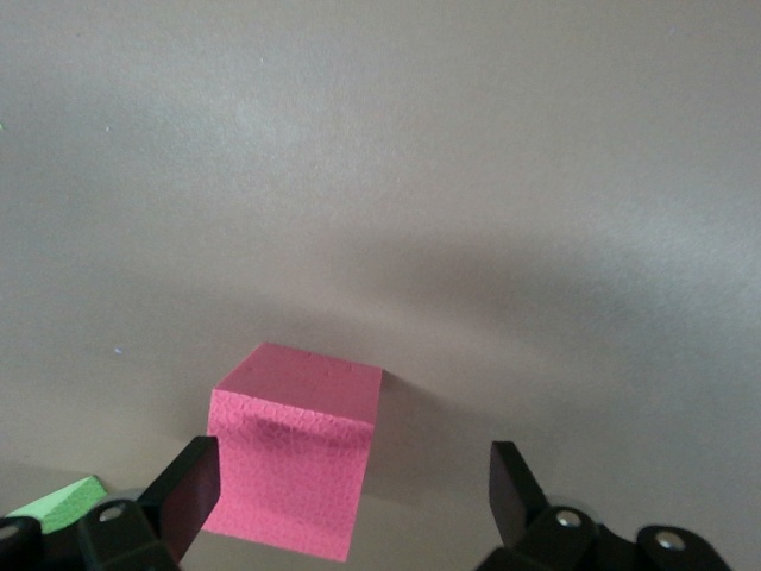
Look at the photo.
**Which of the green block located at [56, 510] or the pebble-textured pink cube located at [291, 415] survives longer if the picture is cropped downward from its top?**
The green block

**Cutting a strip off one side of this photo to lose the pebble-textured pink cube located at [291, 415] but keep the green block located at [56, 510], which side should I cut, right or left?**
Right

**To make the centring error on the green block located at [56, 510] worse, should the camera be rotated right or left?**
Right

